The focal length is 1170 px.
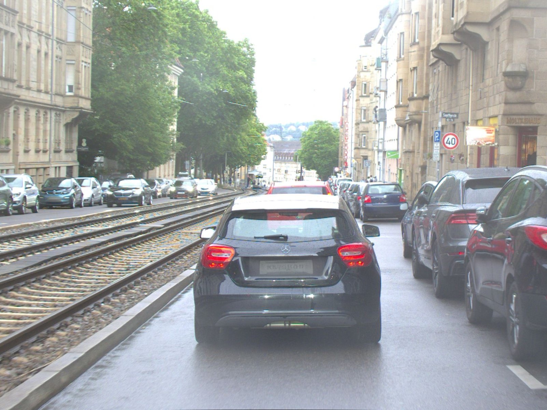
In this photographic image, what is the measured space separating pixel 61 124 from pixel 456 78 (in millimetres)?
26873

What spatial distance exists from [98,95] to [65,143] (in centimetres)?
598

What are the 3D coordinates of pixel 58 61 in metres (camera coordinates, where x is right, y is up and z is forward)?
(-13.31, 8.83, 72.39)

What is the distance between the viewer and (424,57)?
71773mm

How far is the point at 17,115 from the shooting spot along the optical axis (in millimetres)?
63274

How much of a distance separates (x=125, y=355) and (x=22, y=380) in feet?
5.85

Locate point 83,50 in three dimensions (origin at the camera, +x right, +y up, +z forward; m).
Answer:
(-12.47, 10.09, 76.72)

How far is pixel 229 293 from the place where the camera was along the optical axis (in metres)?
10.4

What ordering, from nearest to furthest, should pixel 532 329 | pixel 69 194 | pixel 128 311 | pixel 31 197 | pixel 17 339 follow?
pixel 532 329
pixel 17 339
pixel 128 311
pixel 31 197
pixel 69 194

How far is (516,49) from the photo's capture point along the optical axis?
40129 mm

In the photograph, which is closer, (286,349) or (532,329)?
(532,329)

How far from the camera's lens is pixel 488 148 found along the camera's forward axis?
155 ft

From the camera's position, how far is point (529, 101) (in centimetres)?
3970

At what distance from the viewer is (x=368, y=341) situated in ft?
35.1

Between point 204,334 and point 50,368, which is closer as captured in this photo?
point 50,368

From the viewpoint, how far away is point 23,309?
47.5ft

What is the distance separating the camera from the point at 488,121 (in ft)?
156

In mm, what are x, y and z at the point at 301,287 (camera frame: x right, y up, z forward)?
(242, -728, 10349)

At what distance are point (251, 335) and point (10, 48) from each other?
163ft

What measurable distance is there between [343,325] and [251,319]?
808mm

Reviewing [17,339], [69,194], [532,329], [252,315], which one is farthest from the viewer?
[69,194]

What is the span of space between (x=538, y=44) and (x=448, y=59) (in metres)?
23.1

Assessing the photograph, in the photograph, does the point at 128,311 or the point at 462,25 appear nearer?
the point at 128,311
